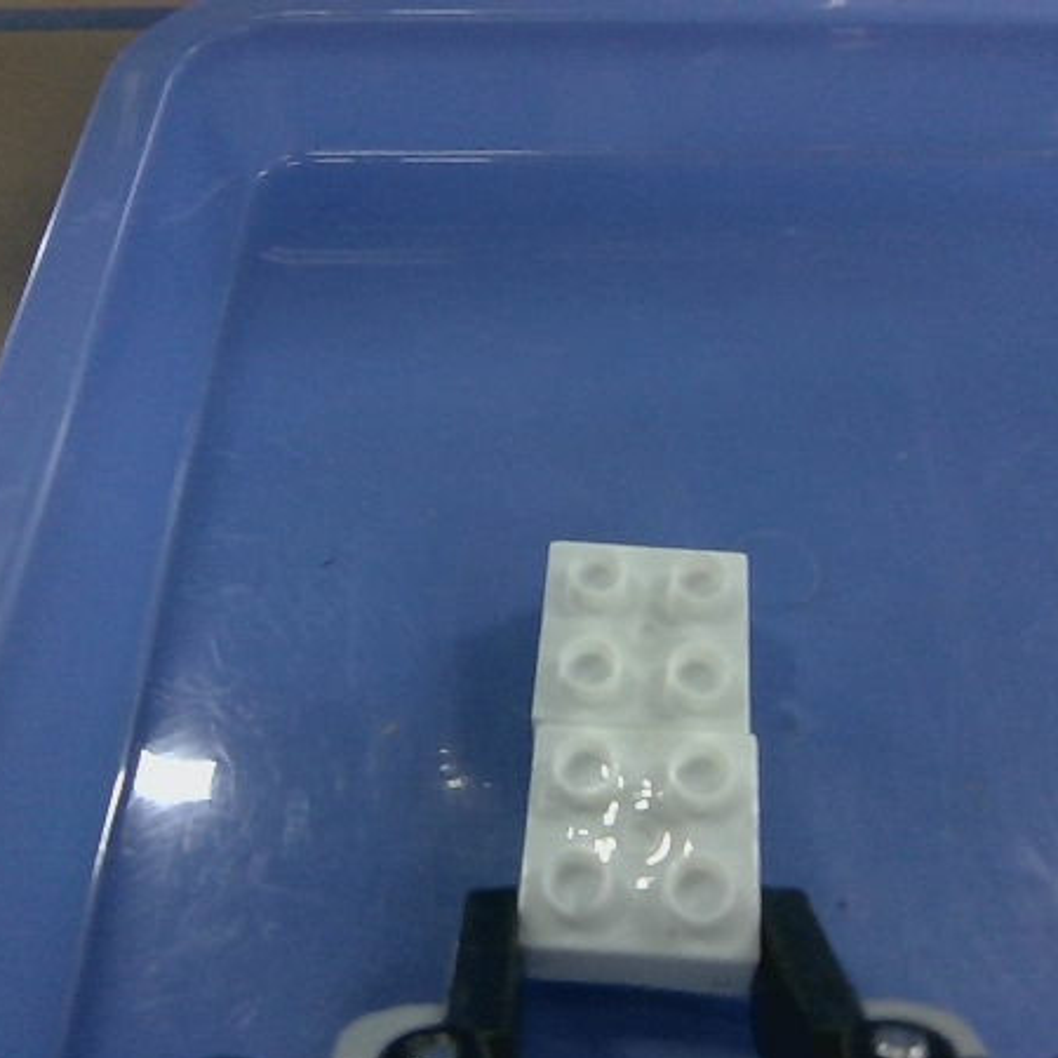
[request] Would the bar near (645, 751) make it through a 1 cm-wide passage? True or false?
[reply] false
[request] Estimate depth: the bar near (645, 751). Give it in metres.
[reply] 0.153 m
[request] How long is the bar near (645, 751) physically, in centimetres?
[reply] 6.5 cm
